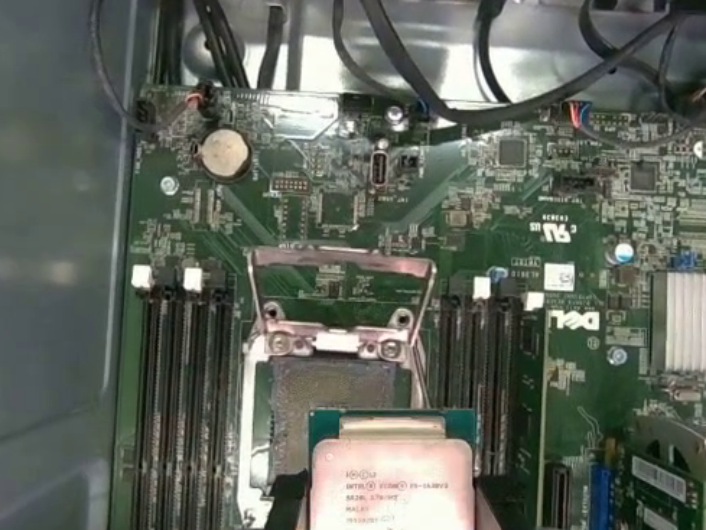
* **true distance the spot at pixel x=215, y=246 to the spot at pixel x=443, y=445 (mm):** 141
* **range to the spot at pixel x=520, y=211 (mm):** 248
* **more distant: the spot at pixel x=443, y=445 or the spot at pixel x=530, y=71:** spot at pixel x=530, y=71
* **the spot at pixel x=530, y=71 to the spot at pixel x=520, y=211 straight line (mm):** 70
